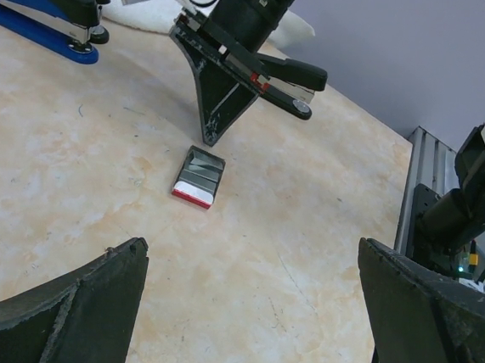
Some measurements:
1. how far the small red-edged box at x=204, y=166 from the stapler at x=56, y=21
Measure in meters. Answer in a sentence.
In the real scene, the small red-edged box at x=204, y=166 and the stapler at x=56, y=21 are separated by 0.223 meters, point to point.
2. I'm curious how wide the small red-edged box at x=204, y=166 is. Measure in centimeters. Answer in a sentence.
The real width of the small red-edged box at x=204, y=166 is roughly 4.0 centimeters.
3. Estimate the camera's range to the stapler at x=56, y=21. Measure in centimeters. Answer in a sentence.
Seen from the camera, the stapler at x=56, y=21 lies at a depth of 38.6 centimeters.
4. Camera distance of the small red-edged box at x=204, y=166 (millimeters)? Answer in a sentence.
From where the picture was taken, the small red-edged box at x=204, y=166 is about 374 millimeters away.
